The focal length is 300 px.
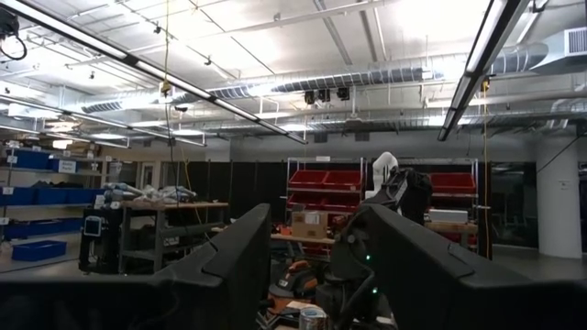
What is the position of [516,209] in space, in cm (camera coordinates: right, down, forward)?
(355.0, 67.1, 470.8)

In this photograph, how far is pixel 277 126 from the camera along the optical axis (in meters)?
5.257

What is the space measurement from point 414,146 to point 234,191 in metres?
3.116

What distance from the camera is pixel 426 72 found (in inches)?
131.23

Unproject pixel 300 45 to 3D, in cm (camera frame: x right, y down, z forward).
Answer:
(6.0, -146.3, 354.5)

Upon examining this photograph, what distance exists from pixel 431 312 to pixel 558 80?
4.741 m

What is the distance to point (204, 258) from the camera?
0.065m

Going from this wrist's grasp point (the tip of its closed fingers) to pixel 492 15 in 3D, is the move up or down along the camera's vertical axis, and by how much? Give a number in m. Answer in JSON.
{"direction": "up", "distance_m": 0.901}

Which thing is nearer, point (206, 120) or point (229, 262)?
point (229, 262)

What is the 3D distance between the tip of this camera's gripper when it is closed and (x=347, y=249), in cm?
37.8

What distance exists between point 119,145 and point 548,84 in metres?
6.585

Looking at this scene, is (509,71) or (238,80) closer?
(509,71)

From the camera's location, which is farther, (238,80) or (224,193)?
(224,193)

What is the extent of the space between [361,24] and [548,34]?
1817mm

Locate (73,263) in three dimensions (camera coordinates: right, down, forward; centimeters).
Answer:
(-296.9, 128.7, 393.7)

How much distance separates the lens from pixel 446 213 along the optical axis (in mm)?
2415

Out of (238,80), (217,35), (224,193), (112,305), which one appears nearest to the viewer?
(112,305)

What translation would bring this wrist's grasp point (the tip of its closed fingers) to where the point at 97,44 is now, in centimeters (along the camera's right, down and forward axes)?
(-169.8, -107.1, 239.9)

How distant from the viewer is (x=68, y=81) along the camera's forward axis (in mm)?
4619

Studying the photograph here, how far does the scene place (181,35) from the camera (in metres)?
3.446

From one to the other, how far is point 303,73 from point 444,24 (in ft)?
5.389

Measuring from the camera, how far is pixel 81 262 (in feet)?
11.899

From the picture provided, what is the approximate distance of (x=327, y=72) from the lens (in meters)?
3.643

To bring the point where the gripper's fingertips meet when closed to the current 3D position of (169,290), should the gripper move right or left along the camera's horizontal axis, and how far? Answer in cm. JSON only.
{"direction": "left", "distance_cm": 2.6}

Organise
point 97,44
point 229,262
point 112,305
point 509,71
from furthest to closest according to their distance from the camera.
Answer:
point 509,71, point 97,44, point 229,262, point 112,305

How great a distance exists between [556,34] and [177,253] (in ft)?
15.218

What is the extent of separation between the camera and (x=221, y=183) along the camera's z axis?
5.239 metres
